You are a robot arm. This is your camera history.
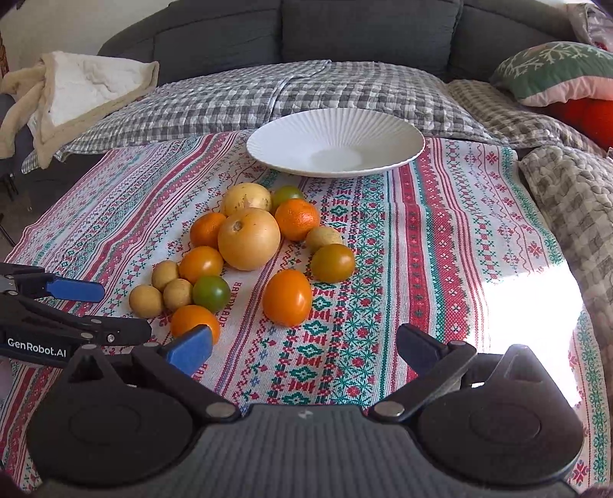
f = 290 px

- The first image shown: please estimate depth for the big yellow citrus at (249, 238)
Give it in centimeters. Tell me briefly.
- Estimated at 20.5cm.
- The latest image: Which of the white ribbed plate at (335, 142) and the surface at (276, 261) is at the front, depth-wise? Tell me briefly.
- The surface at (276, 261), it seems.
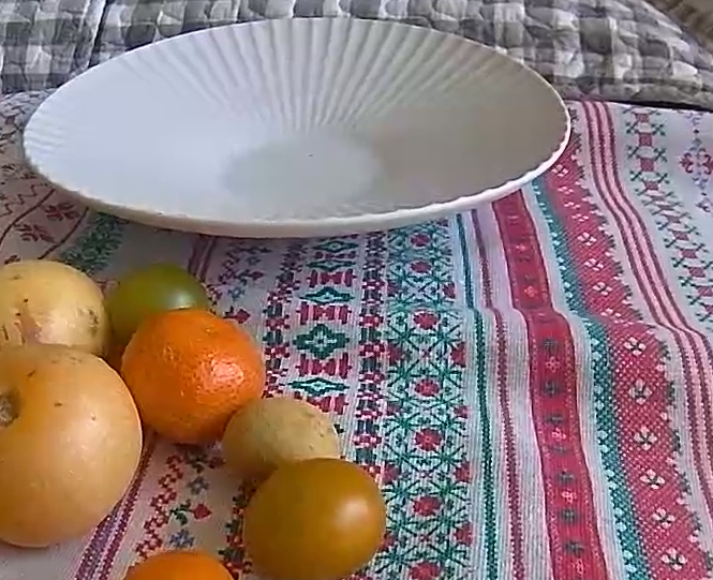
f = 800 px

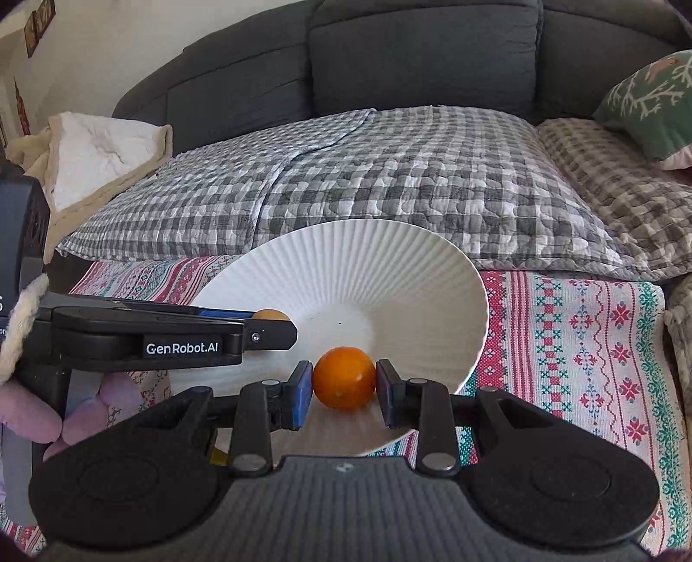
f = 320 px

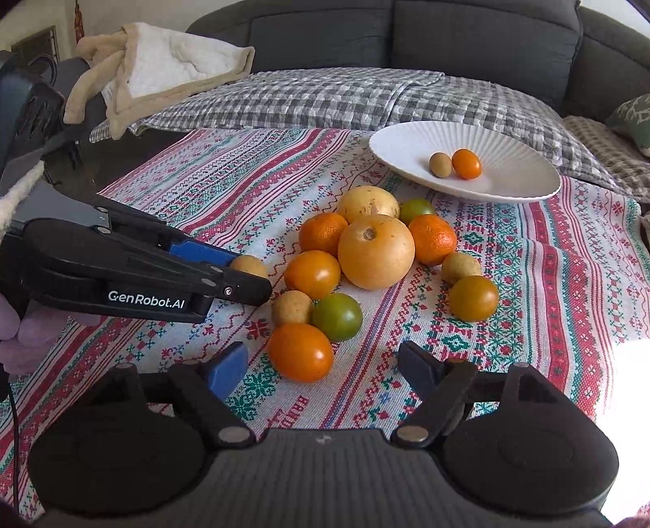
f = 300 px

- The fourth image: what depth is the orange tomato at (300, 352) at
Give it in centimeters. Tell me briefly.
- It's 14.4cm away.
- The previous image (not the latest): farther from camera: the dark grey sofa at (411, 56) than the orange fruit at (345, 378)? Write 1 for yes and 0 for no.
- 1
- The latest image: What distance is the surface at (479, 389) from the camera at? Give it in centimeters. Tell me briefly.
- I'd estimate 7.9cm.
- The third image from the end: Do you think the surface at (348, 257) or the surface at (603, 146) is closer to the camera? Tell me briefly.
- Looks like the surface at (348, 257).
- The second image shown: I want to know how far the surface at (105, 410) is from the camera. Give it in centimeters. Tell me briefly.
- About 17.3cm from the camera.
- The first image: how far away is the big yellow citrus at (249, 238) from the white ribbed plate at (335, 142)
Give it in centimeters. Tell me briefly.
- Just about 22.9cm.
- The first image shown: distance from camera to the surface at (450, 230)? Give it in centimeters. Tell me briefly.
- It's 22.7cm away.
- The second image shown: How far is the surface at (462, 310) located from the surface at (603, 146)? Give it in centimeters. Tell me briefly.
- My estimate is 14.3cm.
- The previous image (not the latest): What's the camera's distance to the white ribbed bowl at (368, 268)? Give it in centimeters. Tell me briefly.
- 24.9cm.
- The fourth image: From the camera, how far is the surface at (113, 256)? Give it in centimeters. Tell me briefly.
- Roughly 8.8cm.
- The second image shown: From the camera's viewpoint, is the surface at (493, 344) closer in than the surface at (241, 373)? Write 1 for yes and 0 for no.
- 0
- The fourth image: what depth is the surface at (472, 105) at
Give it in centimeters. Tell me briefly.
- 36.4cm.
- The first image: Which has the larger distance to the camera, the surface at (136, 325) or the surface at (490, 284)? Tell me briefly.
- The surface at (490, 284) is further away.
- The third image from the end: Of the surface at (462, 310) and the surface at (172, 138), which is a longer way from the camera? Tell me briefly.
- The surface at (172, 138) is more distant.
